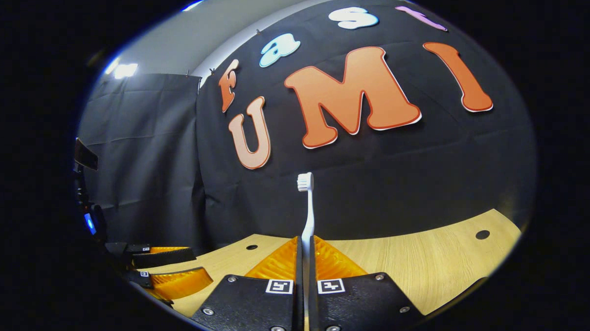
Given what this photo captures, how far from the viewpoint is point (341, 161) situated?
1.511 feet

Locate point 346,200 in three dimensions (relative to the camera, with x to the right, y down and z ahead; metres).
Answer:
(0.159, 0.122, 0.472)

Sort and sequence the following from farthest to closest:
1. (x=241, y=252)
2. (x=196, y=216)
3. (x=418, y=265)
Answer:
(x=196, y=216) → (x=241, y=252) → (x=418, y=265)

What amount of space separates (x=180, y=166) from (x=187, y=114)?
403mm

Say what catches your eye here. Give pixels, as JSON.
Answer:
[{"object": "toothbrush", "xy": [310, 212]}, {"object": "desktop", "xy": [429, 267]}]

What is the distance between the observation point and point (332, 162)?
478 mm

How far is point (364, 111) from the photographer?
1.275 ft

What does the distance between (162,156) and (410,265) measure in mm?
1252

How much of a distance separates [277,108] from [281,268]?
571 mm

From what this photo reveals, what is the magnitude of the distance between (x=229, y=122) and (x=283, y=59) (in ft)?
1.444

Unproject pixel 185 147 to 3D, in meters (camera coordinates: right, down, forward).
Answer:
(-0.651, -0.142, 0.800)

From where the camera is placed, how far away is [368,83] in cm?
35.8

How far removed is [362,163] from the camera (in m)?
0.426

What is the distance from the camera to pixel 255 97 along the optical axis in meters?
0.614

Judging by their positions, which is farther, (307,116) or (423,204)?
(307,116)

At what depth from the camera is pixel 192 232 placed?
2.229ft

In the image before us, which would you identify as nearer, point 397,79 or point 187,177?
point 397,79

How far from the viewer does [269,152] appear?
61.7cm
